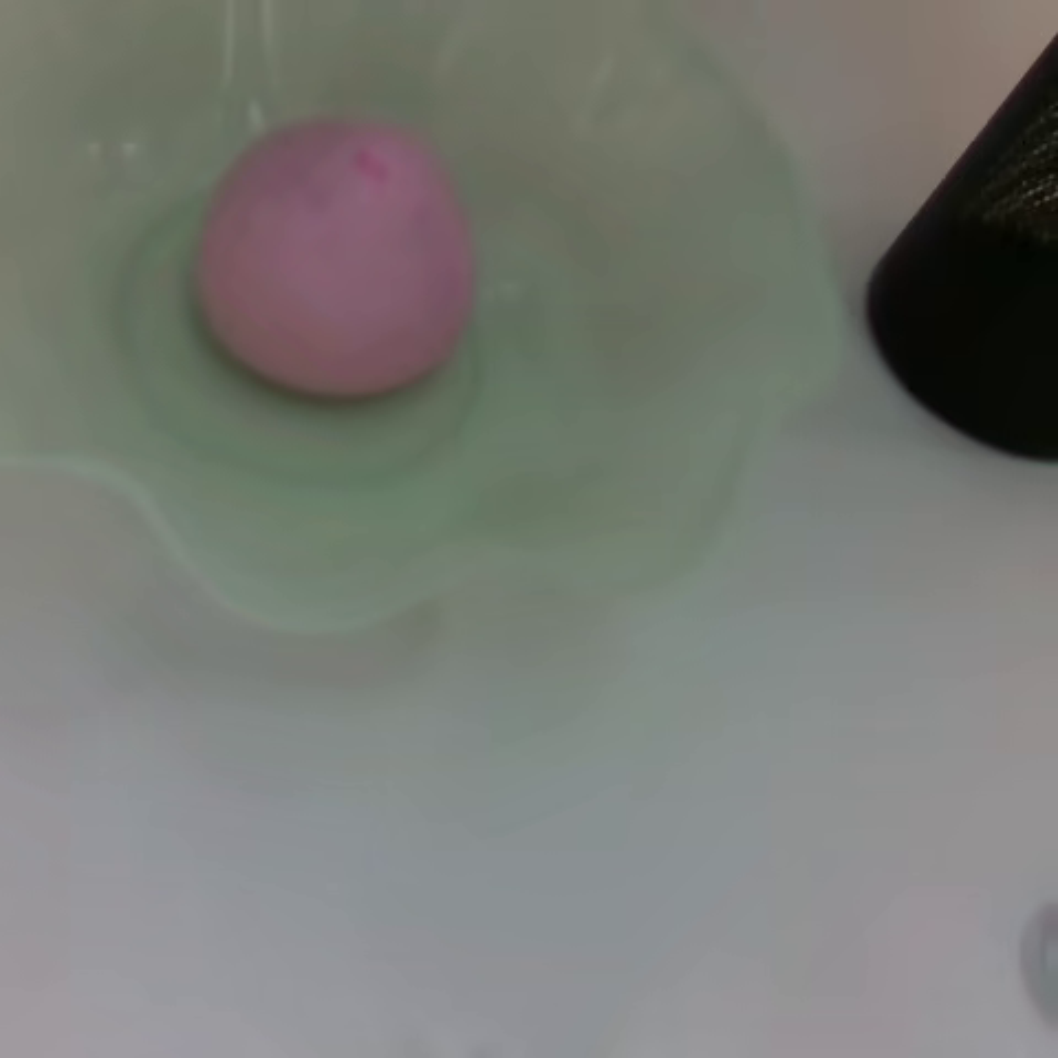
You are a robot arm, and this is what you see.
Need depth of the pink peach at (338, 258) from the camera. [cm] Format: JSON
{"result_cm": 28.9}
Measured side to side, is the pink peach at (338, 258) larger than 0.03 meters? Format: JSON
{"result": true}
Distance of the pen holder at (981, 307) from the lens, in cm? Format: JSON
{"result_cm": 33.6}
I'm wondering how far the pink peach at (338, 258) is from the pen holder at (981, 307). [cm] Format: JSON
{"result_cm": 16.6}
